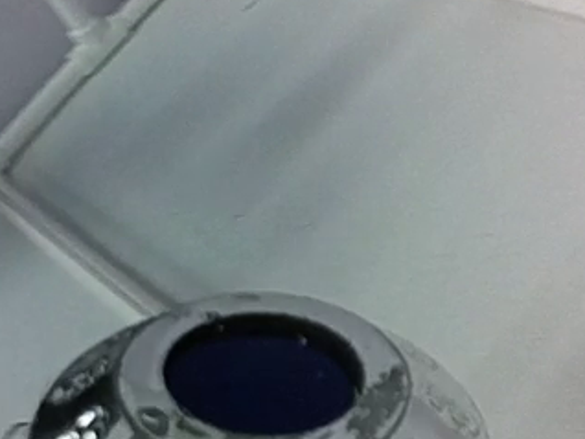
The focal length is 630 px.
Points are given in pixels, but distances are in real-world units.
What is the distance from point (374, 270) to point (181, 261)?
15.2 centimetres

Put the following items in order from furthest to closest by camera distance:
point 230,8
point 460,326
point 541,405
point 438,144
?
point 230,8, point 438,144, point 460,326, point 541,405

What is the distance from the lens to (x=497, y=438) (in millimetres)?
322

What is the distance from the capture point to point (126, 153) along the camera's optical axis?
1.878 ft

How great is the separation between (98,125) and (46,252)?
14.7 cm

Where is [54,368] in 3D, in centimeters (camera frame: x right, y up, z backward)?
(-18.6, -11.7, -46.3)

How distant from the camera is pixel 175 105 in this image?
582 millimetres

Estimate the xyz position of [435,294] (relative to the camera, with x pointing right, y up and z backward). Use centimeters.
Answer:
(8.8, -4.6, -38.3)

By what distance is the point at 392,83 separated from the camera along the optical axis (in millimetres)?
492

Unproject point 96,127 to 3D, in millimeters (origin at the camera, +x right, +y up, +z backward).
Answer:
(-196, 93, -612)

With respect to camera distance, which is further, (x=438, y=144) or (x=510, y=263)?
(x=438, y=144)

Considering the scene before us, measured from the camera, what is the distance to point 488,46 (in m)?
0.477

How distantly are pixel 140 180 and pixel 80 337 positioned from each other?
0.149m

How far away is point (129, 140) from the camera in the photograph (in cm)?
57.8

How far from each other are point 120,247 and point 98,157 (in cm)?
12.1

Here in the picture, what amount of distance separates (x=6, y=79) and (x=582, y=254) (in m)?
0.610

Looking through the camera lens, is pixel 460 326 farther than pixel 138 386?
Yes

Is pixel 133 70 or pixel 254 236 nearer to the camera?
pixel 254 236

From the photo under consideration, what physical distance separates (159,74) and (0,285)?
0.260 m

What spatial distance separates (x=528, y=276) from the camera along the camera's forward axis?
36.6cm

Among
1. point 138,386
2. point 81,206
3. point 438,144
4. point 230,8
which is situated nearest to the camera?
point 138,386

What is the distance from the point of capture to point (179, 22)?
659 millimetres

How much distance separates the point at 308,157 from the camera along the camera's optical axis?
483 mm
